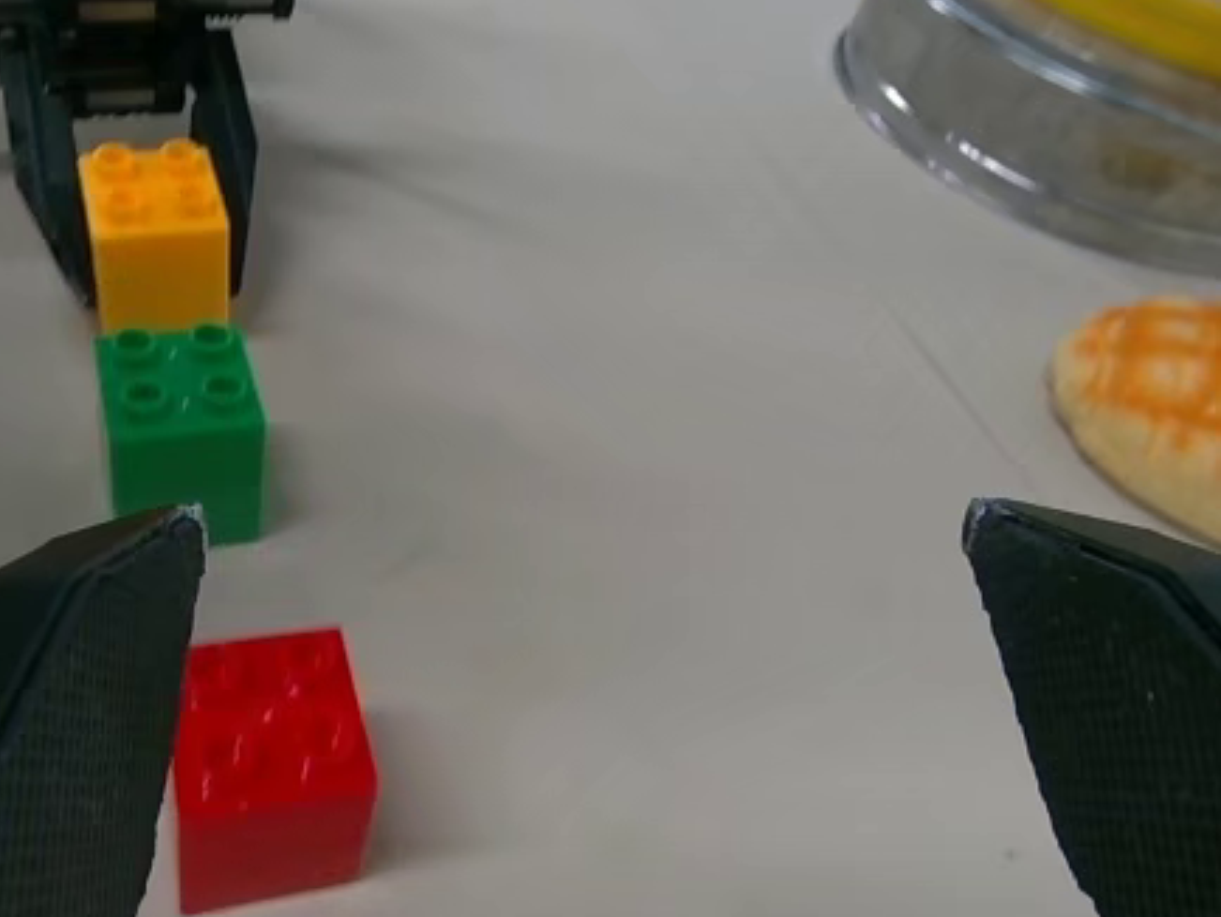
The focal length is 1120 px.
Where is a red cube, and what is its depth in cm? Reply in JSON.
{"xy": [274, 758], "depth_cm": 16.6}
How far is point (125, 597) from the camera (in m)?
0.081
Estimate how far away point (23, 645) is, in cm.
6.8
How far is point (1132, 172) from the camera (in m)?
0.415
